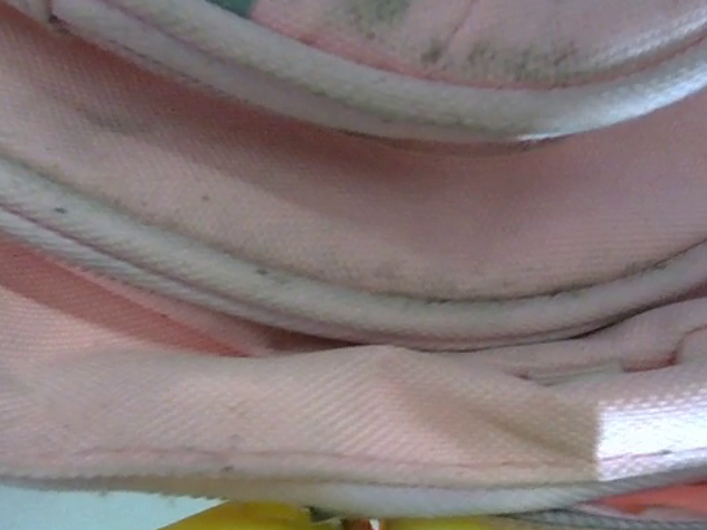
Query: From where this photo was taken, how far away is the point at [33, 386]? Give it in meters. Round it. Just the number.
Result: 0.07
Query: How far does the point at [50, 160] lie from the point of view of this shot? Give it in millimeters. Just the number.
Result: 68
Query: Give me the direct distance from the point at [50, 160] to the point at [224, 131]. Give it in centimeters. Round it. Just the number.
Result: 2
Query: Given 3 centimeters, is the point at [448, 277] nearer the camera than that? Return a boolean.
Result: False
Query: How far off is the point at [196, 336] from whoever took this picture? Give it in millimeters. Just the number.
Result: 77
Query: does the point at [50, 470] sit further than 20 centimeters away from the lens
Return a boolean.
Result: False
